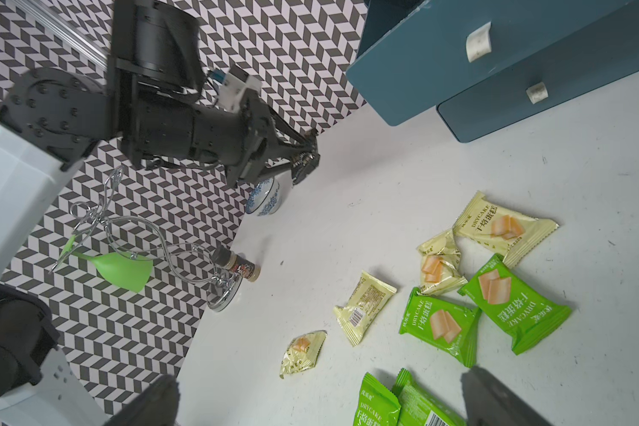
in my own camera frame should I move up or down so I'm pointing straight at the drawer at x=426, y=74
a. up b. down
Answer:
a.
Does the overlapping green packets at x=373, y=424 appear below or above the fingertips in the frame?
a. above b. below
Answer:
b.
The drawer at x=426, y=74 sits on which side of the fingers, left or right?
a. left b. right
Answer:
b.
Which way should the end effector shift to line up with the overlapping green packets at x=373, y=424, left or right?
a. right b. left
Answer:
a.
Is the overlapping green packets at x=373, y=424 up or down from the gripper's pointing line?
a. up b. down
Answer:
b.
